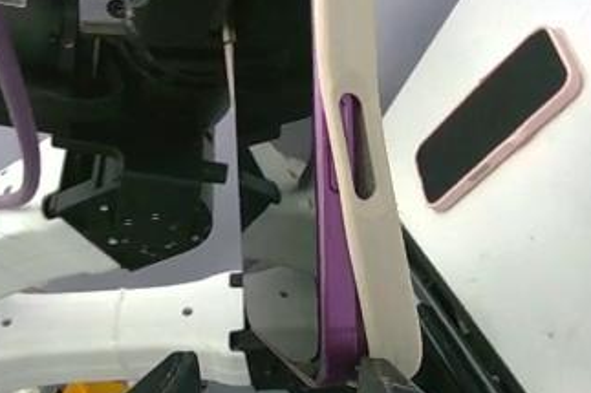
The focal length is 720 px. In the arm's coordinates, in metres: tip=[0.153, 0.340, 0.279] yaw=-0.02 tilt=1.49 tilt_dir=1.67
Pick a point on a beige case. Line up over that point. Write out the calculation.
Beige case: at (352, 35)
Spot straight below the gripper: (308, 380)
Error right in the picture ≈ 0.048 m
Error up in the picture ≈ 0.045 m
Picture right, in the arm's axes = (cos(yaw), sin(yaw)) = (cos(-0.02), sin(-0.02)) = (1.000, -0.020)
Picture up, in the arm's axes = (-sin(yaw), cos(yaw)) = (0.020, 1.000)
Move = error right × picture right + error up × picture up = 0.048 × (1.000, -0.020) + 0.045 × (0.020, 1.000) = (0.049, 0.044) m
Goal = tip + move = (0.153, 0.340) + (0.049, 0.044) = (0.202, 0.384) m
Length of the move = √(0.049² + 0.044²) = 0.066 m
Lined up to begin with (within 0.02 m)? 0.066 ≥ 0.02, so no
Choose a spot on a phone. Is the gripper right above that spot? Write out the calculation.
Phone: at (535, 83)
Spot straight below the gripper: (308, 380)
Error right in the picture ≈ -0.087 m (measured parallel to the ground, though from here the point appears right of the landing spot)
Error up in the picture ≈ 0.330 m
Picture right, in the arm's axes = (cos(yaw), sin(yaw)) = (cos(-0.02), sin(-0.02)) = (1.000, -0.020)
Picture up, in the arm's axes = (-sin(yaw), cos(yaw)) = (0.020, 1.000)
Move = error right × picture right + error up × picture up = -0.087 × (1.000, -0.020) + 0.330 × (0.020, 1.000) = (-0.080, 0.332) m
Goal = tip + move = (0.153, 0.340) + (-0.080, 0.332) = (0.073, 0.672) m
Length of the move = √((-0.080)² + 0.332²) = 0.342 m
Lined up (within 0.02 m)? 0.342 ≥ 0.02, so no
